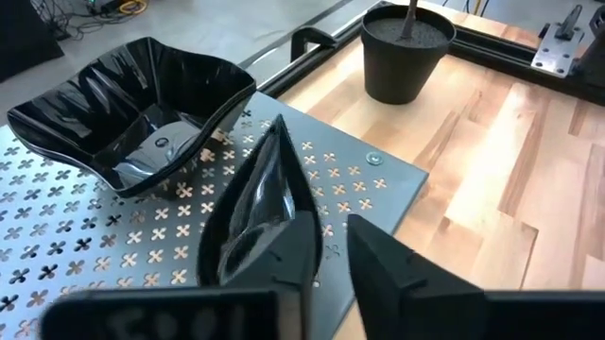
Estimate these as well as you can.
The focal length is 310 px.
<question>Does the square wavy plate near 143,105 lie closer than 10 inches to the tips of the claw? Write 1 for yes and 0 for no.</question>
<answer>1</answer>
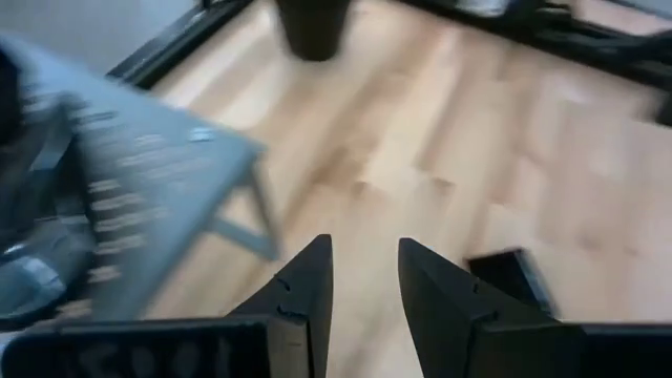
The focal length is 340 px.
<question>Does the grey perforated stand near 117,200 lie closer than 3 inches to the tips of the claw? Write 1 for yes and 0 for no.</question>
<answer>0</answer>
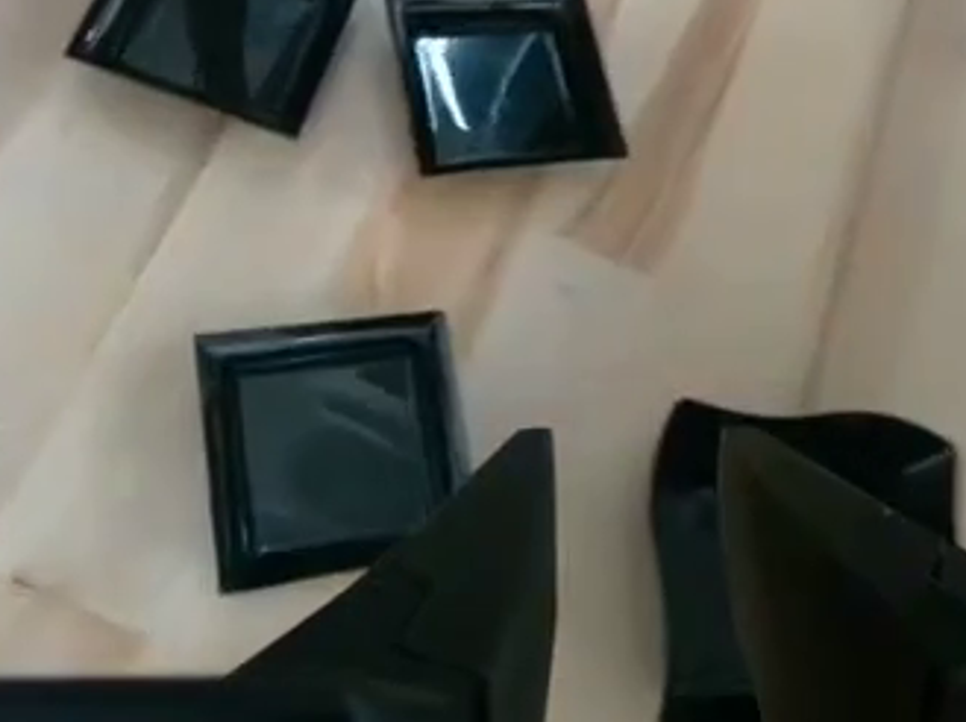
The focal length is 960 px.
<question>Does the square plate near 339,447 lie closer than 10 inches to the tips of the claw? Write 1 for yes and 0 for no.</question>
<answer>1</answer>
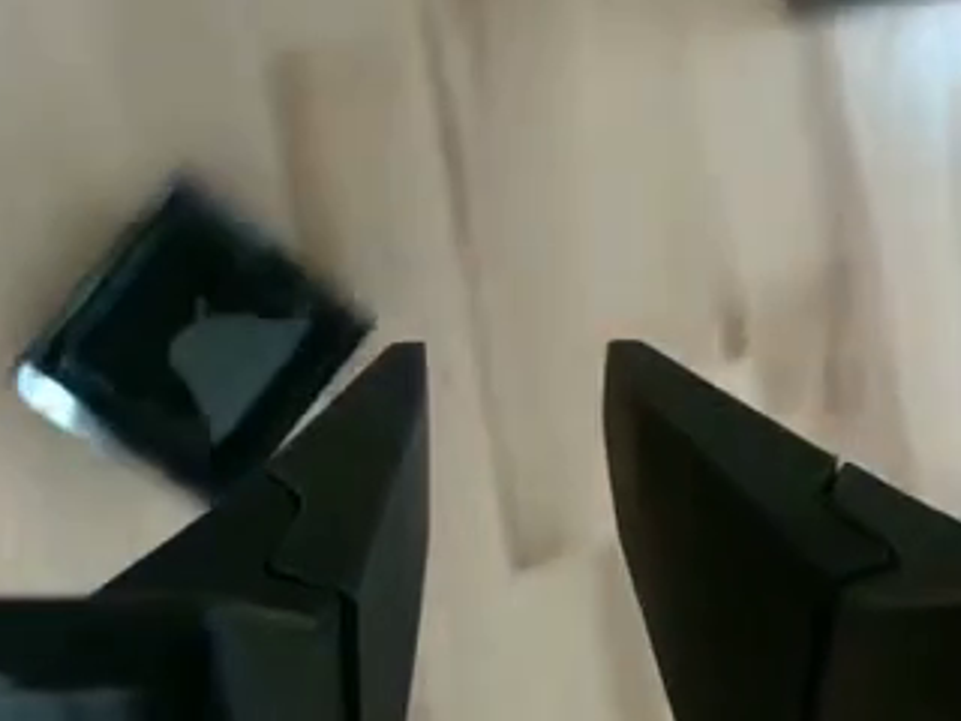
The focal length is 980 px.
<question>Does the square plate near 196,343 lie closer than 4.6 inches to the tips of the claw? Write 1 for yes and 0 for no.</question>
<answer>0</answer>
